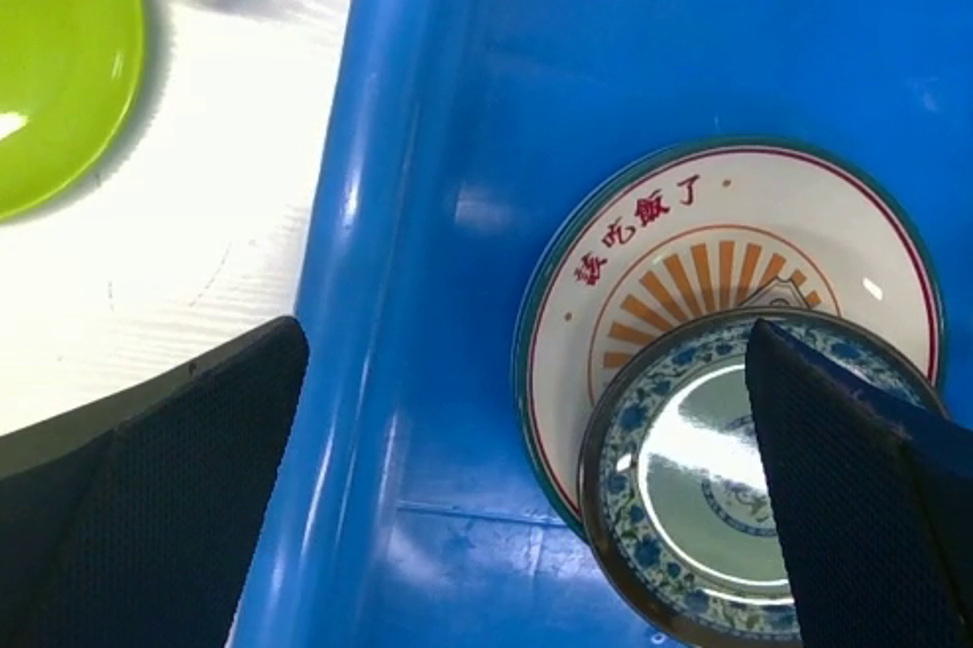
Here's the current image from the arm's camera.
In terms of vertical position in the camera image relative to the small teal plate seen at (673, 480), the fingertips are further up.
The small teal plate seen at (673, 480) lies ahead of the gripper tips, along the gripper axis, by 1.9 inches.
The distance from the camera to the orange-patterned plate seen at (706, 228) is 13.3 inches.
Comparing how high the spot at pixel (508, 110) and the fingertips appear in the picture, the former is higher.
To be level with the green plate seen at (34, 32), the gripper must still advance 6.6 inches.
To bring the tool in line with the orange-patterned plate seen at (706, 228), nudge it right.
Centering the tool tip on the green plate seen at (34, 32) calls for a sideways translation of 7.7 inches left.
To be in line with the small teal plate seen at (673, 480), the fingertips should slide 2.2 inches right.
